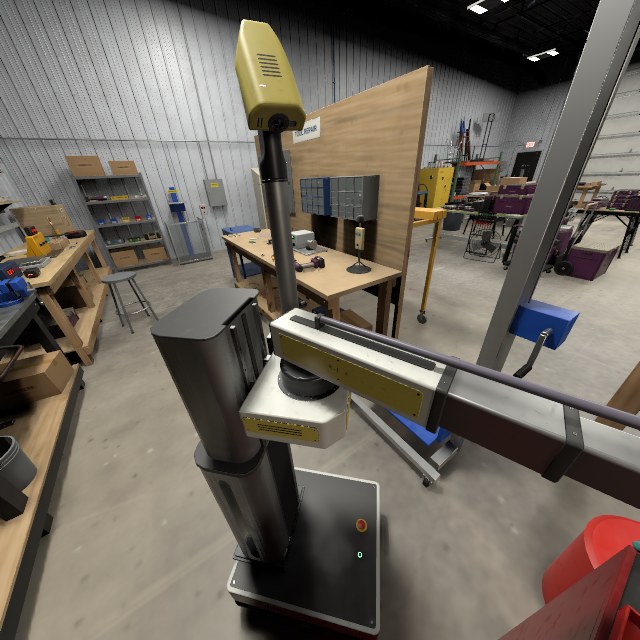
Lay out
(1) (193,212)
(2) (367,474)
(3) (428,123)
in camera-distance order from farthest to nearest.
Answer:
(3) (428,123) → (1) (193,212) → (2) (367,474)

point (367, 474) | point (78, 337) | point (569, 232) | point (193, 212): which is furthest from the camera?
point (193, 212)

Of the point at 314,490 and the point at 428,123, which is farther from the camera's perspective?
the point at 428,123

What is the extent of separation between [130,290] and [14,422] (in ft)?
10.317

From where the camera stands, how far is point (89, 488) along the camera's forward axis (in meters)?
1.505

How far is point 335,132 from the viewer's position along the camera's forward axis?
204.1 cm

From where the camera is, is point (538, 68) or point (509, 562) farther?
point (538, 68)

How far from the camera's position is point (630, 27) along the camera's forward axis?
622 mm

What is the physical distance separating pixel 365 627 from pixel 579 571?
76.8 centimetres

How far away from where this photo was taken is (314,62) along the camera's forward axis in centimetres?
603.7

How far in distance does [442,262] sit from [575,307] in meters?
2.132

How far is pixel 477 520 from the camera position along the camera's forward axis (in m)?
1.278

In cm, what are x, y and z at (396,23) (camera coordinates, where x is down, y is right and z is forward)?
(-727.7, 187.8, 612.6)

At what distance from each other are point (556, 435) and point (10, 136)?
7.256 m

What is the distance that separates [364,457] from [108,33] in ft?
24.172

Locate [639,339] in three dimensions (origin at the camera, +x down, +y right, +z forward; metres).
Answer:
(0.195, 3.189, 2.491)

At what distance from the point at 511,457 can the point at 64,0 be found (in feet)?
24.654

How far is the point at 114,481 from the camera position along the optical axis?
5.031 feet

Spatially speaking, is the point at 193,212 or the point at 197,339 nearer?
the point at 197,339

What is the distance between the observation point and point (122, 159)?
16.045 feet

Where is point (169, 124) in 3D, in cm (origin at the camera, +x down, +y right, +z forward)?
(-395.6, -304.5, 505.1)

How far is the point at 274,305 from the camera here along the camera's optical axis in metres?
2.866

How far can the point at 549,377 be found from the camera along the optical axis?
2.107m
